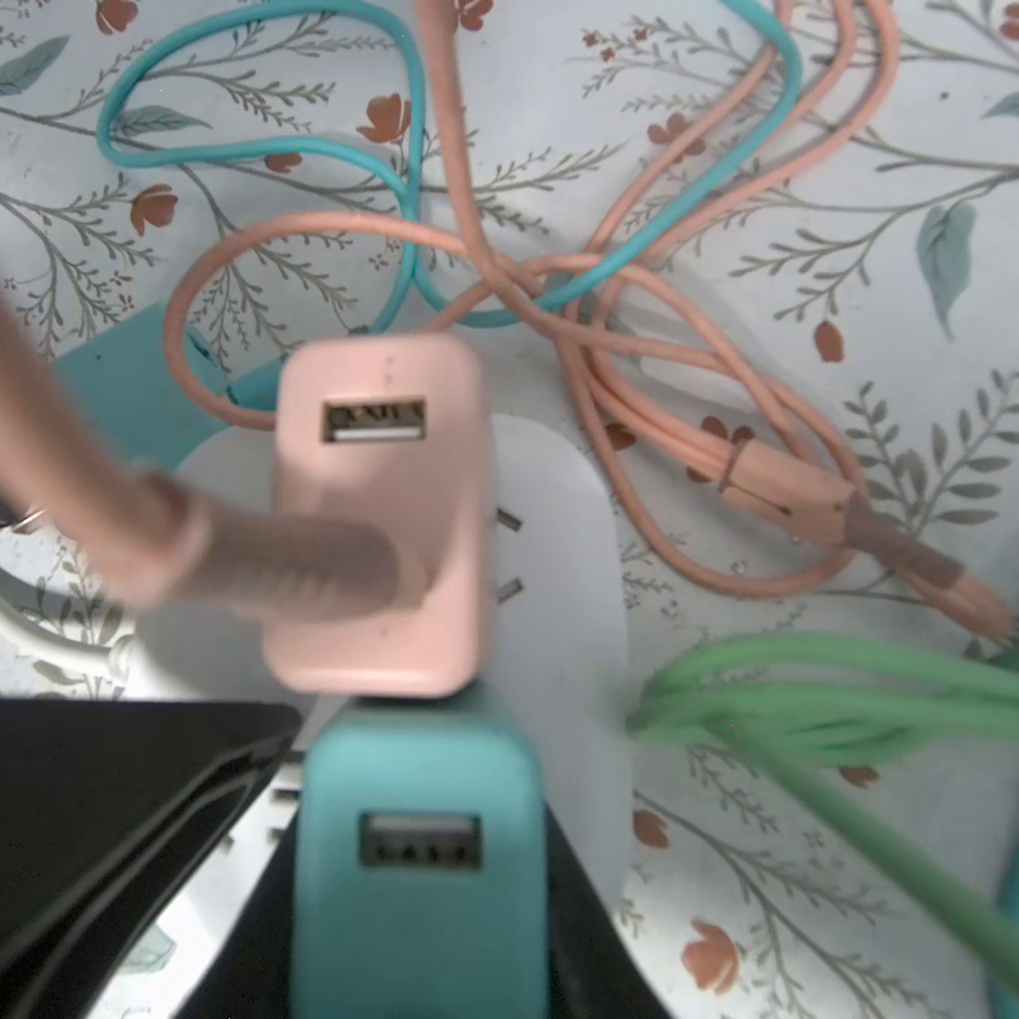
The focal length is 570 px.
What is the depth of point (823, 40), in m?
0.151
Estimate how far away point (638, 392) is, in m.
0.141
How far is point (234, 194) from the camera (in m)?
0.170
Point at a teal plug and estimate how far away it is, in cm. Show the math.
Pixel: (408, 797)
Edge pixels: (296, 850), (546, 850)
Apparent size = 546 - 296 = 250 px
Physical size ~ 2.7 cm
Depth = focal length * physical size / apparent size = 570 * 2.7 / 250 = 6.2 cm
